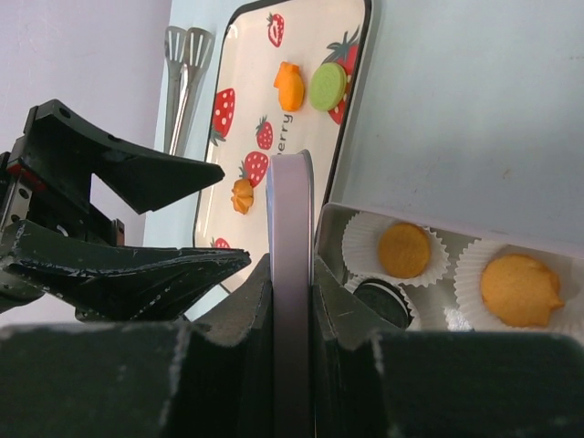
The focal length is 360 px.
camera depth of the point at [226, 48]	48.4 centimeters
the point at [537, 268] depth from viewpoint	19.2 centimeters
the point at [131, 407] depth	3.0 centimeters
camera-to-point at [540, 377] distance	3.1 centimeters
